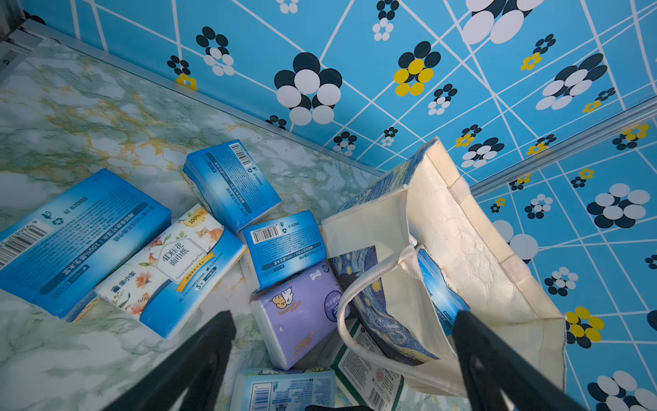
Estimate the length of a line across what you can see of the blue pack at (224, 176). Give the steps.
Actual size ~ 13.3 cm
Endpoints: (205, 149), (255, 220)
Size in pixels = sqrt((255 - 205)**2 + (220 - 149)**2) = 87 px
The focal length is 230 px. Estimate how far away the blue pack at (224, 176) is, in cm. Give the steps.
Depth = focal length * actual size / size in pixels = 230 * 13.3 / 87 = 35.2 cm
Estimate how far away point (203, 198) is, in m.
0.373
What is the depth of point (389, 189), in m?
0.323
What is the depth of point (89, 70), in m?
0.372
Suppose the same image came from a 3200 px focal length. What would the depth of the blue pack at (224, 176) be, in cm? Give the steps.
Depth = focal length * actual size / size in pixels = 3200 * 13.3 / 87 = 489.2 cm
